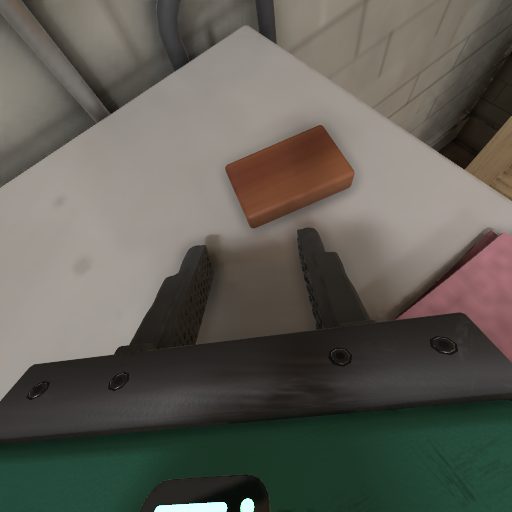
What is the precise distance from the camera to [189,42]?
260 millimetres

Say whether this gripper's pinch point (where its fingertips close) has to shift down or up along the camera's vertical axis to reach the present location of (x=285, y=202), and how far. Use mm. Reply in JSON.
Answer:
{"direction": "up", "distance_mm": 29}

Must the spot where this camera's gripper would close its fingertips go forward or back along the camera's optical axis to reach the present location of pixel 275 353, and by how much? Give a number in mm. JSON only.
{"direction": "back", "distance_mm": 92}

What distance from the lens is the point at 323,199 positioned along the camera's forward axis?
0.17m

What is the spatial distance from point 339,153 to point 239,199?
6.7 cm

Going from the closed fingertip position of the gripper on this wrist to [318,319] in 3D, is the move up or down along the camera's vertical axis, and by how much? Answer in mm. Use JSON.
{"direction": "down", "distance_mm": 24}

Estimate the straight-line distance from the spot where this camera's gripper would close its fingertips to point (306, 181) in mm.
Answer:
53

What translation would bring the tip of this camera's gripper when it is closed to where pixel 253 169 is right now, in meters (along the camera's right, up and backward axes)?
(0.000, 0.052, -0.016)

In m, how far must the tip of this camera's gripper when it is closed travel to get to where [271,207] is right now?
0.03

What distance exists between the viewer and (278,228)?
6.66 inches

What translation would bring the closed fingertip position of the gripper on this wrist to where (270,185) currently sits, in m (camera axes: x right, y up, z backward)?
(0.010, 0.040, -0.010)

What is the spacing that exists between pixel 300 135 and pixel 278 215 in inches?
2.15

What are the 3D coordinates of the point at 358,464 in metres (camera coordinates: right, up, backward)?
(0.015, -0.031, -0.040)

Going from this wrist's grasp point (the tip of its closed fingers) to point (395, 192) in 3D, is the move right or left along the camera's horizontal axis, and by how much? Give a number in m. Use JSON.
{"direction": "right", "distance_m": 0.087}

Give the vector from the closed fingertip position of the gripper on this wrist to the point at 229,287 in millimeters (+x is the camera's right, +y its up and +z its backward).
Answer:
(-15, -21, -8)

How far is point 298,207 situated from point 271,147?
0.142ft

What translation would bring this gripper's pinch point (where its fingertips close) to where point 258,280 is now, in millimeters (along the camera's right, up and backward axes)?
(3, -17, -7)

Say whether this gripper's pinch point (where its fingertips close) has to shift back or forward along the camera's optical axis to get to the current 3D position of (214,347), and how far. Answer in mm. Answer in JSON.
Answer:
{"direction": "back", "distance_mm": 87}

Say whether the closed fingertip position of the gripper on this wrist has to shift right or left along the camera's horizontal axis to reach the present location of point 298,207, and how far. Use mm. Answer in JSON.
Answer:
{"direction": "right", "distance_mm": 28}

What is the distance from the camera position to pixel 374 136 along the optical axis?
182 millimetres
